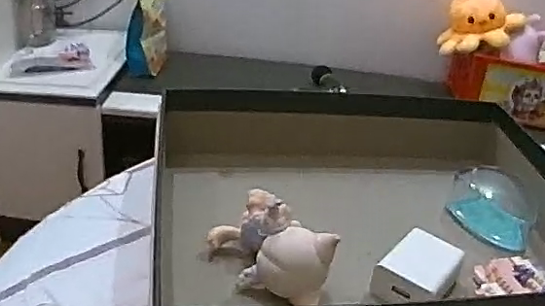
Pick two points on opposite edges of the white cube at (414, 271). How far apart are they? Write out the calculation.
Actual span ≈ 4.2 cm
Edge pixels: (384, 256), (450, 289)
Span in pixels = √((450 − 384)² + (289 − 256)²) = 74 px
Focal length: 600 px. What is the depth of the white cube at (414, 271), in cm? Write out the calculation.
Depth = focal length × actual span / span in pixels = 600 × 4.2 / 74 = 34.1 cm
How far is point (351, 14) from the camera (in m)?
1.422
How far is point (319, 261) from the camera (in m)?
0.321
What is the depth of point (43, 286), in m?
0.337
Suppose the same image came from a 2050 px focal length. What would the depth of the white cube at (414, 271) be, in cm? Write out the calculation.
Depth = focal length × actual span / span in pixels = 2050 × 4.2 / 74 = 116.4 cm
